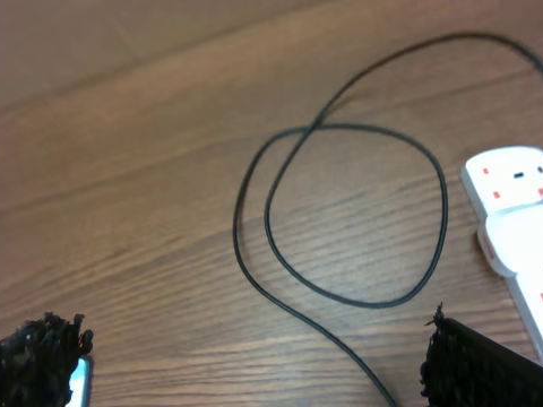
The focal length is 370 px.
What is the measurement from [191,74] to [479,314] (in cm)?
40.3

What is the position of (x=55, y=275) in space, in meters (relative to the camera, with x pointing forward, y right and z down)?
(0.415, -0.251, 0.084)

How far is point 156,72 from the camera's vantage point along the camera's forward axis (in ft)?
1.55

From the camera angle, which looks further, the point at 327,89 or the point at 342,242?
the point at 327,89

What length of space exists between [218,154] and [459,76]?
10.40 inches

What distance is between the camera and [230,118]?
0.42 m

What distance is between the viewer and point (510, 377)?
69 mm

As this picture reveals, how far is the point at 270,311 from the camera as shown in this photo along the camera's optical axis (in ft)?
1.15

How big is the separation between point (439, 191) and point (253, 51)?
269 mm

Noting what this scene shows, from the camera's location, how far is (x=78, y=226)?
428mm

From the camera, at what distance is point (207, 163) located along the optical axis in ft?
1.36

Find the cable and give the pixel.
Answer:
(351, 129)

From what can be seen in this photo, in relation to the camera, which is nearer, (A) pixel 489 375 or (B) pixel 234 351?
(A) pixel 489 375

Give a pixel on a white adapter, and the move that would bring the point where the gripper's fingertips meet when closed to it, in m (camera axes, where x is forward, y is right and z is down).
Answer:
[536,221], offset (0.175, 0.195, -0.022)

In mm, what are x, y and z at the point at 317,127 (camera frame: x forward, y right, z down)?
(395, 49, -82)

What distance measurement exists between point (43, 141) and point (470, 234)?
52.2 centimetres

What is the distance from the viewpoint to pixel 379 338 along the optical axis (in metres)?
0.32

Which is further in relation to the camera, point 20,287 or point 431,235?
point 20,287

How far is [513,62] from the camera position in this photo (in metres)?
0.37
